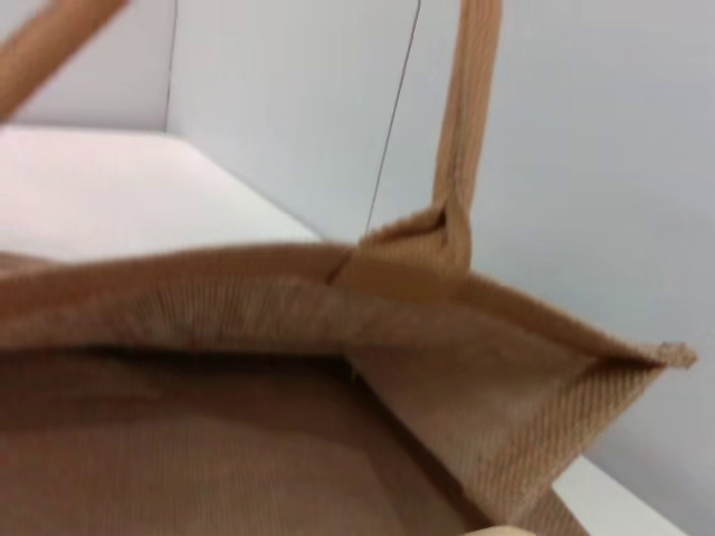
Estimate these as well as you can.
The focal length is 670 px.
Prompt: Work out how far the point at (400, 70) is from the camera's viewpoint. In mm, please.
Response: Roughly 509 mm.

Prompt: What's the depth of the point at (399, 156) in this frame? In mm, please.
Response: Roughly 516 mm.

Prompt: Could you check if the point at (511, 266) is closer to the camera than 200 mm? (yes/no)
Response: No.

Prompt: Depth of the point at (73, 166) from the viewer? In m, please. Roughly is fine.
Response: Roughly 0.63 m.

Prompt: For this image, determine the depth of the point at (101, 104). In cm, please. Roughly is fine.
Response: Roughly 78 cm.

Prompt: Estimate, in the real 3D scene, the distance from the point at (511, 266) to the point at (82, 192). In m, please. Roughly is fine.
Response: Roughly 0.37 m.

